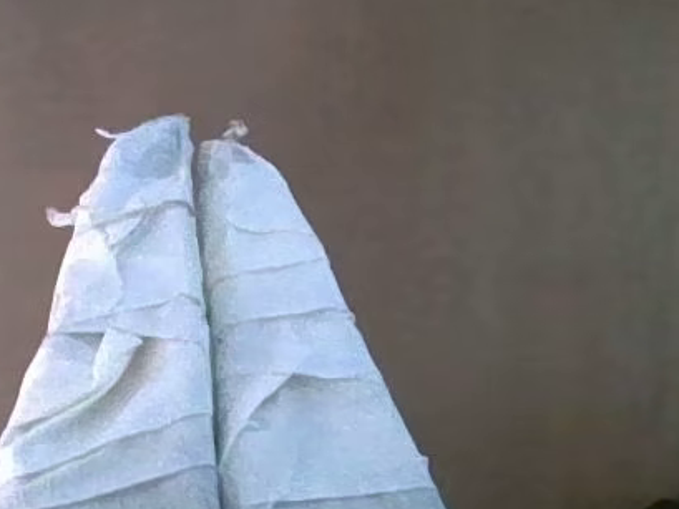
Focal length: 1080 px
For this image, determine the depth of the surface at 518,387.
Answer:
687 mm
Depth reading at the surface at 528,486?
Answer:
686 mm
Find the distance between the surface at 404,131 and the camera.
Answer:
678 mm
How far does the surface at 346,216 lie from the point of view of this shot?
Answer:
669 mm
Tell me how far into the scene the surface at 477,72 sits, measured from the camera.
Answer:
688 mm
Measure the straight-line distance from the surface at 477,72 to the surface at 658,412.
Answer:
228 mm
